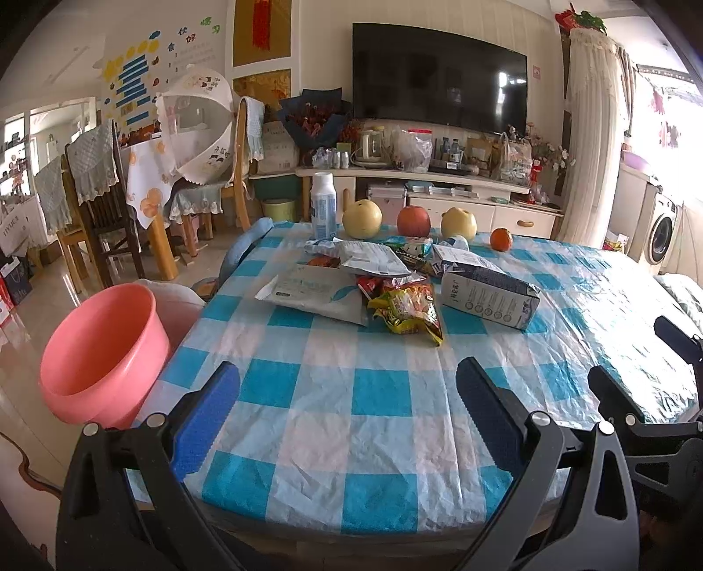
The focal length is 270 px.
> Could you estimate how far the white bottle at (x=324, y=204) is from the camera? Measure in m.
0.51 metres
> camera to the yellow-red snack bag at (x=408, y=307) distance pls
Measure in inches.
11 inches
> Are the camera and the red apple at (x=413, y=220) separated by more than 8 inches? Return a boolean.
True
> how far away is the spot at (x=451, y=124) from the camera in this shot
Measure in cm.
141 centimetres
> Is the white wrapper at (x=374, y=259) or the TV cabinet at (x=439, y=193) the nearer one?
The white wrapper
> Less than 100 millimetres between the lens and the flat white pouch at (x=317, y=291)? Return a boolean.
False
